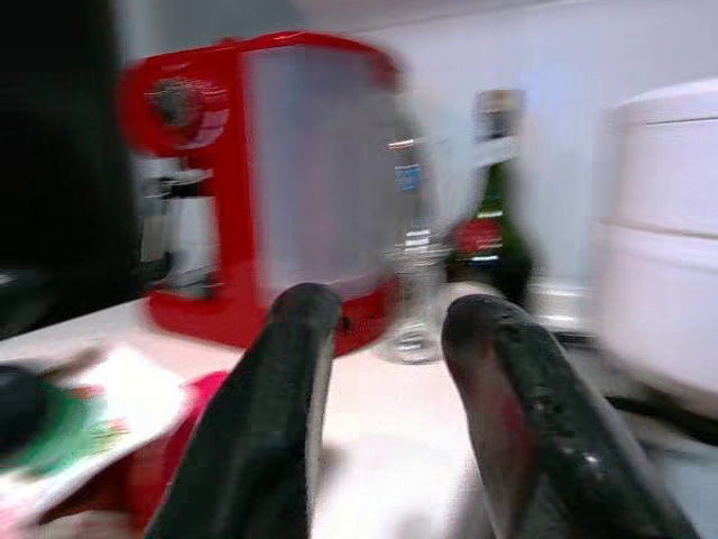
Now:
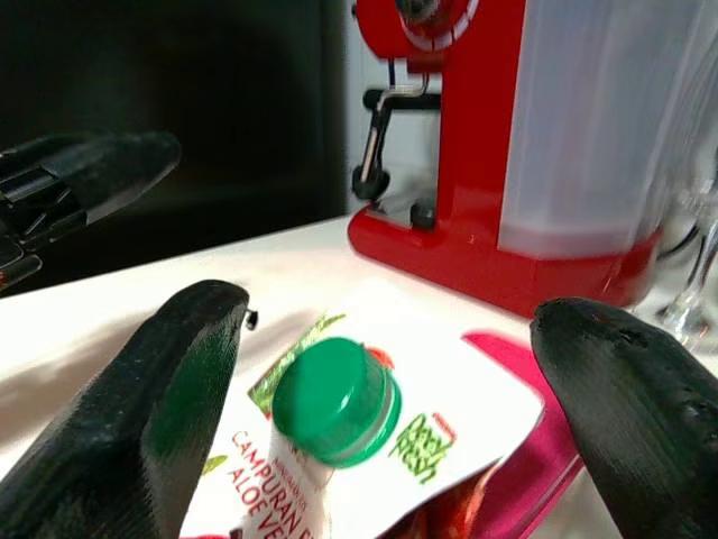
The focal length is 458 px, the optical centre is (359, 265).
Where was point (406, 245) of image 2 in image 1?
[196, 314]
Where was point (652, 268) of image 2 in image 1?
[391, 306]
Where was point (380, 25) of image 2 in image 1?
[149, 126]
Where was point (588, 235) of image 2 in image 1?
[333, 285]
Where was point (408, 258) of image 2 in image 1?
[198, 326]
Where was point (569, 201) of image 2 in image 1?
[314, 261]
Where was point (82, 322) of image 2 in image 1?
out of view
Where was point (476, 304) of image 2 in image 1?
hidden
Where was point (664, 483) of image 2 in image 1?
on the gripper
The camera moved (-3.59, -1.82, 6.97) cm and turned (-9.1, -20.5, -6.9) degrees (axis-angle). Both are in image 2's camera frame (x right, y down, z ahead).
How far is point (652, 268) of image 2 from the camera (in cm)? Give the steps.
Same point in image 1: (391, 306)
Lens distortion: small
With the camera's turn undone = (391, 306) rotated by (9.1, 20.5, 6.9) degrees = (566, 247)
Shift in x = 566 - 652 = -86 px
Pixels from centre = 566 - 359 = 207 px
Depth = (focal length · move right - pixels from centre · move ahead) / shift = (458 · (-3.59) - 207 · 6.97) / (-86) = (-1644.22 - 1442.79) / (-86) = -3087.01 / (-86) = 35.9 cm
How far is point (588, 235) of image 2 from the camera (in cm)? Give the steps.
Same point in image 1: (333, 285)
Lens distortion: small
With the camera's turn undone = (333, 285) rotated by (9.1, 20.5, 6.9) degrees = (504, 218)
Shift in x = 504 - 588 = -84 px
Pixels from centre = 504 - 359 = 145 px
Depth = (focal length · move right - pixels from centre · move ahead) / shift = (458 · (-3.59) - 145 · 6.97) / (-84) = (-1644.22 - 1010.65) / (-84) = -2654.87 / (-84) = 31.6 cm
